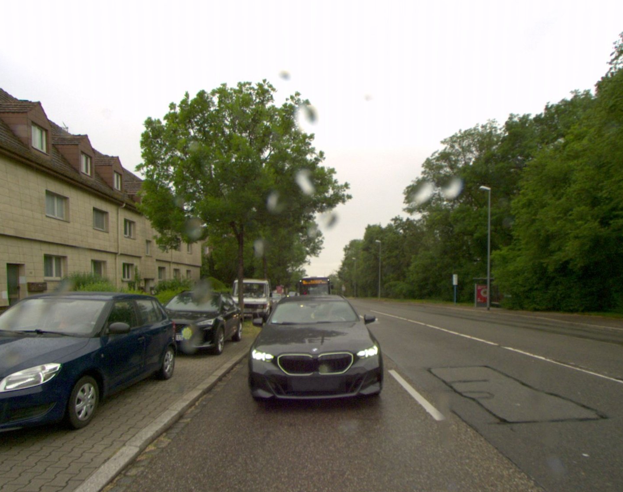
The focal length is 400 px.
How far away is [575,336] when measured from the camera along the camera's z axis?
13682mm

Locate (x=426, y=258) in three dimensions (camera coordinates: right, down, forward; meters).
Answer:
(14.88, 1.77, 51.72)

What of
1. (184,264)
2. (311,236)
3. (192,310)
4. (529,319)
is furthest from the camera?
(311,236)

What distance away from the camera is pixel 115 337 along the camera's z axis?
4.81 metres

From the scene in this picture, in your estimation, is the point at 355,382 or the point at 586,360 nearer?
the point at 355,382

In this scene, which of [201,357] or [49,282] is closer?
[201,357]

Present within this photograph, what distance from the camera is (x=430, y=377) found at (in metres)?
7.35

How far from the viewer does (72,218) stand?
18557mm

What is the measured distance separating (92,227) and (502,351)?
62.9 feet

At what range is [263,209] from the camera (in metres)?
13.9

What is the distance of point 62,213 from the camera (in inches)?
721

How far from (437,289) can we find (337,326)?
49763mm

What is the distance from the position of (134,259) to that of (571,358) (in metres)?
23.8

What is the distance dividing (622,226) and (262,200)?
1791cm

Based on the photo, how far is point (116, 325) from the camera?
18.8 ft

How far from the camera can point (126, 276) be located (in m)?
25.9

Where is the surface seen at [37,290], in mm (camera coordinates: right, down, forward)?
(-10788, 1803, 15819)

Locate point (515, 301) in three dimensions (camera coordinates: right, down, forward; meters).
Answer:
(16.56, 4.60, 31.95)

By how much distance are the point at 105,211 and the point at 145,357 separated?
18497 millimetres

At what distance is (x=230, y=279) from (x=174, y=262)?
6.10 meters

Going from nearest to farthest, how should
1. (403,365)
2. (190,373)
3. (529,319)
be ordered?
(190,373) → (403,365) → (529,319)

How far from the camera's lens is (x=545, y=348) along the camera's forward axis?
1058 cm
